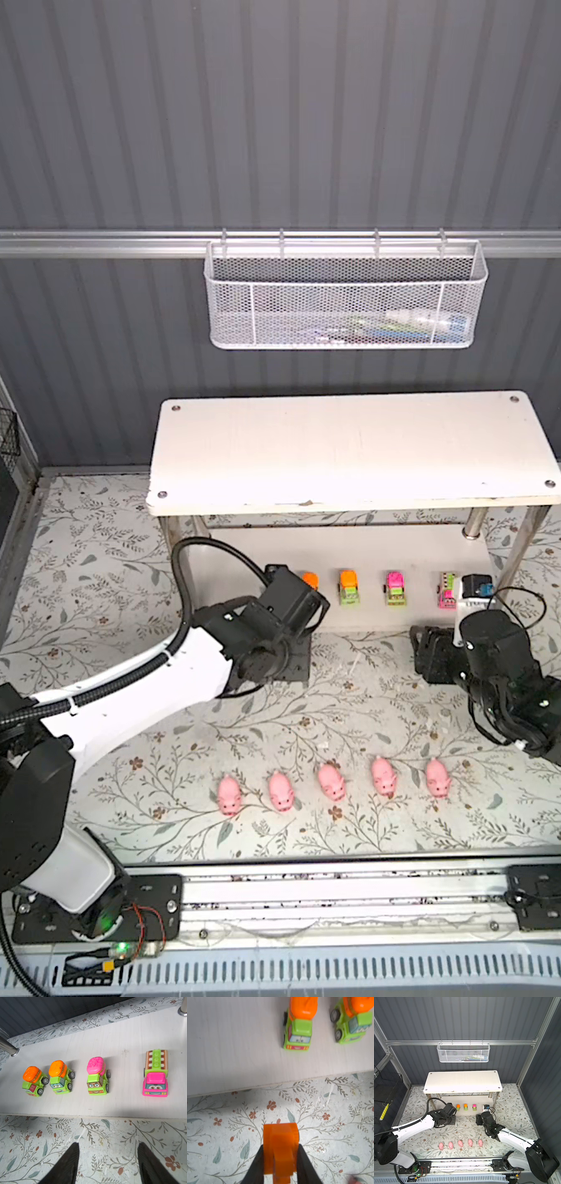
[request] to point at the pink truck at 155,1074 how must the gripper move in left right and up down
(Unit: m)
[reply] That's 0.056m to the right and 0.046m up.
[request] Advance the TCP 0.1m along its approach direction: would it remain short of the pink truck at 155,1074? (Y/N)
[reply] N
